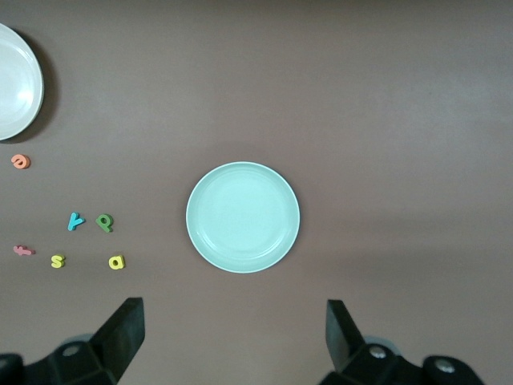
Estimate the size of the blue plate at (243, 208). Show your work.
Actual size: about 19.9 cm
Edges: (186, 217), (299, 217)
Size in pixels = 299 - 186 = 113 px
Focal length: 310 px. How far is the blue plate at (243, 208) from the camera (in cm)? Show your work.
Depth = focal length * actual size / size in pixels = 310 * 19.9 / 113 = 54.6 cm
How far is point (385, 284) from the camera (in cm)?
57.7
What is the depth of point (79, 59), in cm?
53.7
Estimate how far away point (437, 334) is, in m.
0.587
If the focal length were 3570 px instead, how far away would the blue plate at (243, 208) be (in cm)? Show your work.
Depth = focal length * actual size / size in pixels = 3570 * 19.9 / 113 = 628.7 cm
